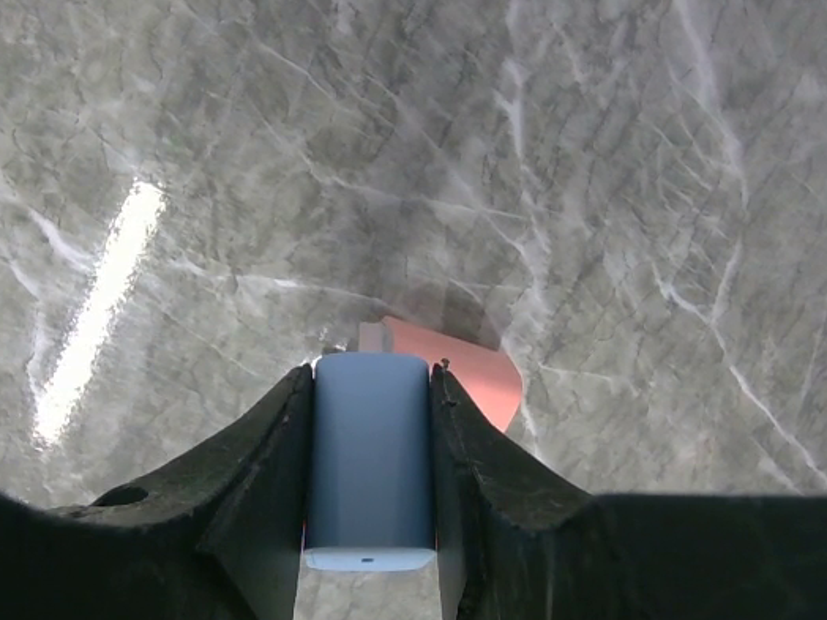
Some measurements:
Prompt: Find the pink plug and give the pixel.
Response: (x=469, y=363)

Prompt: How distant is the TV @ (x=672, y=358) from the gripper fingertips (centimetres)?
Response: TV not found

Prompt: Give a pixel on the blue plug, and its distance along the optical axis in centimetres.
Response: (x=368, y=463), 12.5 cm

